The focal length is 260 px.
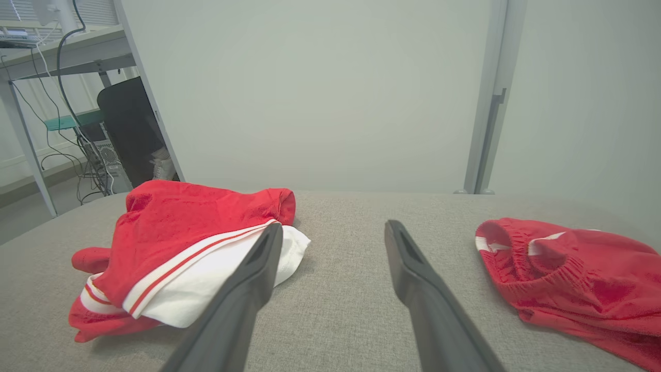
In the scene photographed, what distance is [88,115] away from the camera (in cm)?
102.0

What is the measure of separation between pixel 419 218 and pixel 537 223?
0.14 m

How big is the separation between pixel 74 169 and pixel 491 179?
2.16 m

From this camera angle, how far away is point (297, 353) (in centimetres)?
20.5

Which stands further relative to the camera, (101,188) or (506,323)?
(101,188)

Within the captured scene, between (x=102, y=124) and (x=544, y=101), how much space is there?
1.56 meters

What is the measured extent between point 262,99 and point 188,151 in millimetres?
334

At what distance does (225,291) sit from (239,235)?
0.19m

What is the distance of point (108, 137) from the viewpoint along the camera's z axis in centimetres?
110.7

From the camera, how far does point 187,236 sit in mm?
232

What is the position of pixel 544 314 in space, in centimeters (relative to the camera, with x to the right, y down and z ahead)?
(16.9, 10.1, 19.6)

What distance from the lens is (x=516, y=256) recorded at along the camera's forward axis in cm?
24.6

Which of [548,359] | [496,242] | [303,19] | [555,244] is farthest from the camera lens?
[303,19]

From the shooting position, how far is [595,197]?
0.65 metres

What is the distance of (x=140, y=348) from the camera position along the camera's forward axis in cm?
22.1

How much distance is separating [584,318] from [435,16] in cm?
62.4

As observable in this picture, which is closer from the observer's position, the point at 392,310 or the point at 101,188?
the point at 392,310

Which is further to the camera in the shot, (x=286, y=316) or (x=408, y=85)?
(x=408, y=85)

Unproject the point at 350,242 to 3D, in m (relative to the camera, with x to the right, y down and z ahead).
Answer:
(0.026, 0.071, 0.322)

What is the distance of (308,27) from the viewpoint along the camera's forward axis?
630mm

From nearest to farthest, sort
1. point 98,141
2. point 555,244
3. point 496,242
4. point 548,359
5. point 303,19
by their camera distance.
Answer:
1. point 548,359
2. point 555,244
3. point 496,242
4. point 303,19
5. point 98,141

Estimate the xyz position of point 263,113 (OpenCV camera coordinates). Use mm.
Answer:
(-195, -209, 748)

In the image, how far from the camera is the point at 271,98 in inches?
28.49
